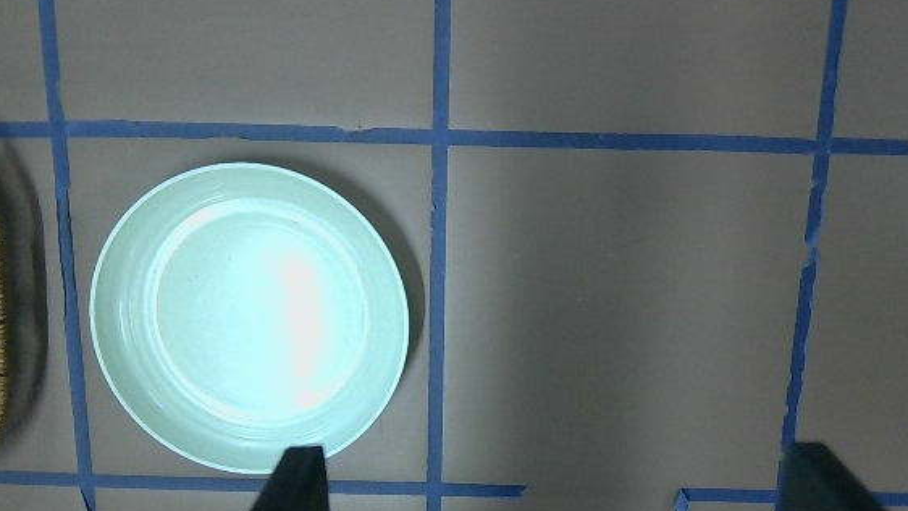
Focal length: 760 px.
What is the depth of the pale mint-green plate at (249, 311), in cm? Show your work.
Actual span: about 19.9 cm
Edges: (97, 357), (398, 275)
Span in the image = sqrt((398 - 97)^2 + (357 - 275)^2) = 312 px
Depth = focal length * actual span / span in the image = 760 * 19.9 / 312 = 48.5 cm
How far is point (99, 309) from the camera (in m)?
0.475
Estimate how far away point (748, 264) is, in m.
0.486
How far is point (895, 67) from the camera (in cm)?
46.2
